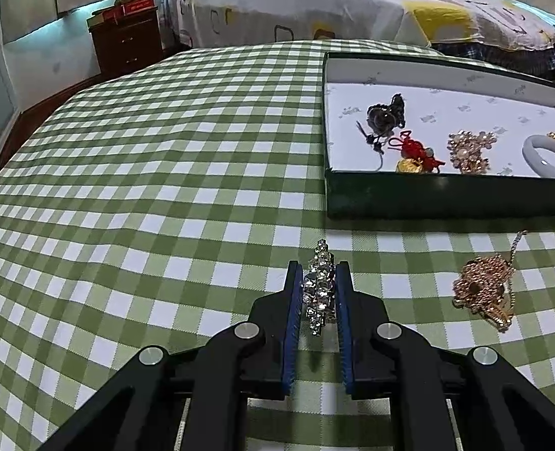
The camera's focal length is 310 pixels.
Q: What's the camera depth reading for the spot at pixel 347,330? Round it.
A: 8 centimetres
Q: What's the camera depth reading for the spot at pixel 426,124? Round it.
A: 24 centimetres
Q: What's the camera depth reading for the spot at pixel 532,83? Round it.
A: 26 centimetres
